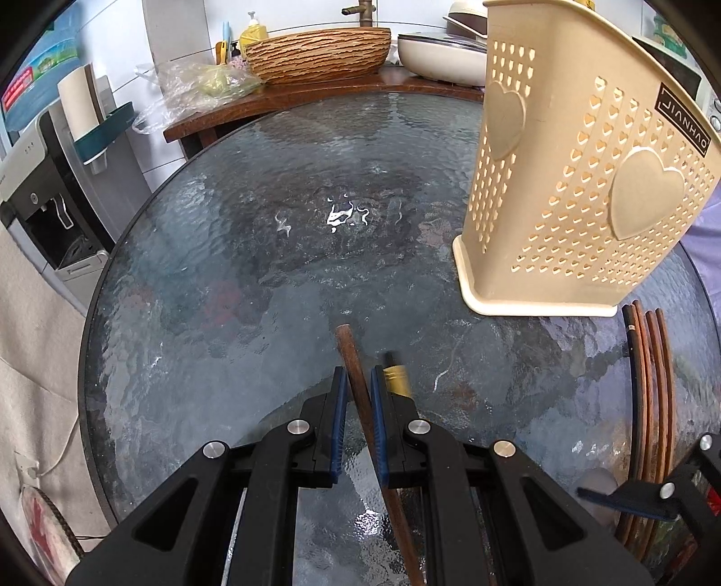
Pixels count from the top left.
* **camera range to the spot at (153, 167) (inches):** 22.4
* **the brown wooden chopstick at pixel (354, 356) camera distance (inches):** 5.3
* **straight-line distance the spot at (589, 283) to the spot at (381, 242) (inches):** 5.4
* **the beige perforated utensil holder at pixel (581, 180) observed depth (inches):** 2.7
